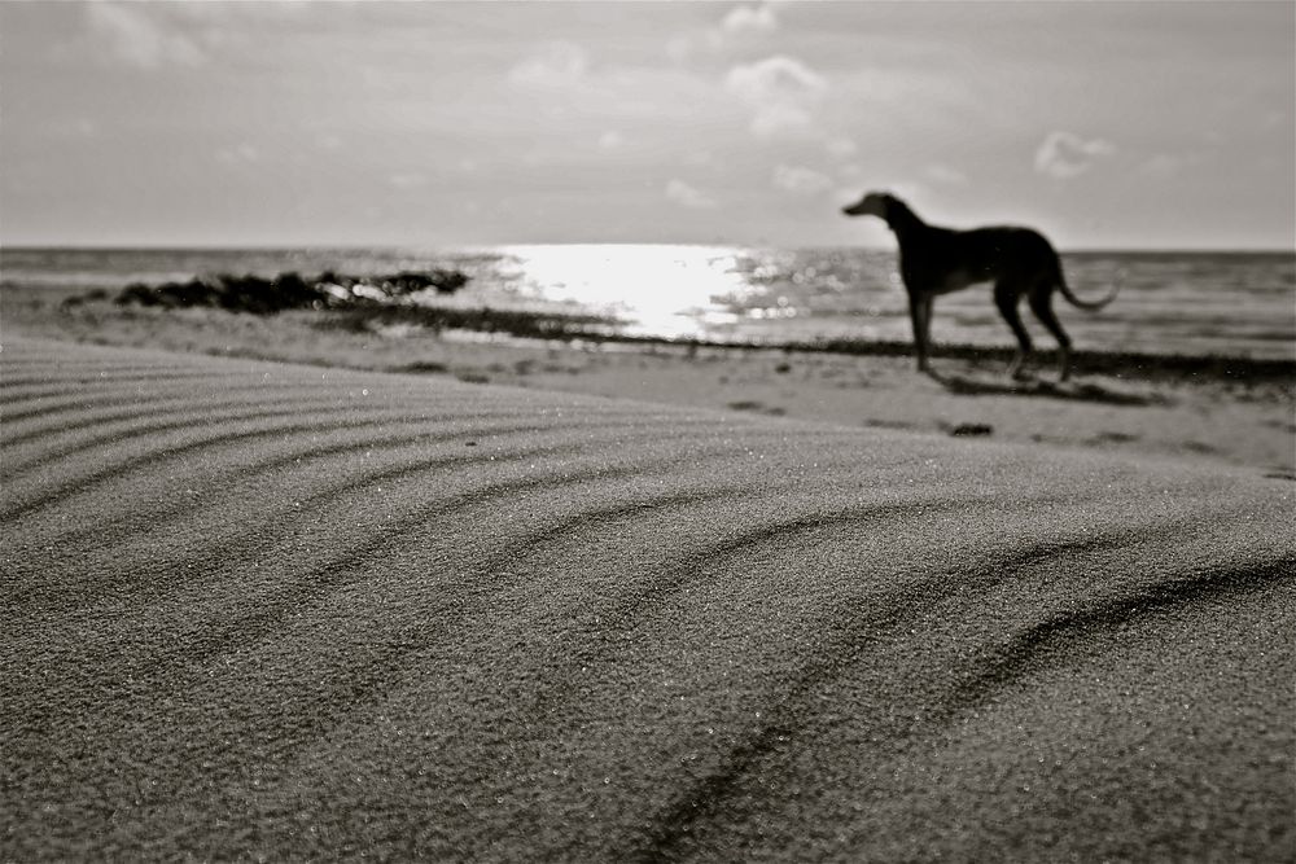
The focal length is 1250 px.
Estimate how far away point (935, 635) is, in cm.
185.7
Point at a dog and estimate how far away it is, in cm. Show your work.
Location: (972, 267)
Opposite edges: (843, 210), (1099, 308)
Size in pixels = sqrt((1099 - 843)^2 + (308 - 210)^2) = 274 px
True size: about 108.0 cm
Depth = focal length * true size / size in pixels = 1250 * 108.0 / 274 = 492.7 cm
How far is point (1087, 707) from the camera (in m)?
1.789
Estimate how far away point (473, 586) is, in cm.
192.8
